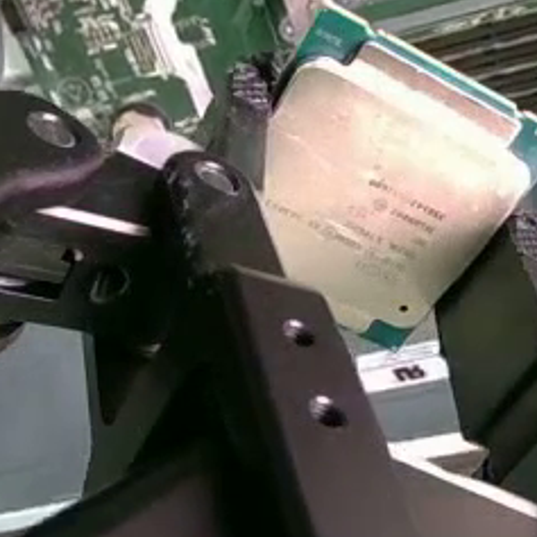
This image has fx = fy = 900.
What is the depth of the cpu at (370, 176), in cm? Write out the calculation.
Physical span ≈ 4.3 cm
Endpoints: (268, 111), (481, 248)
Span in the image = √((481 - 268)² + (248 - 111)²) = 253 px
Distance = focal length · physical span / span in the image = 900 · 4.3 / 253 = 15.3 cm
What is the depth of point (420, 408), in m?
0.24
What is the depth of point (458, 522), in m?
0.09
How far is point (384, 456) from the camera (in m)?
0.08
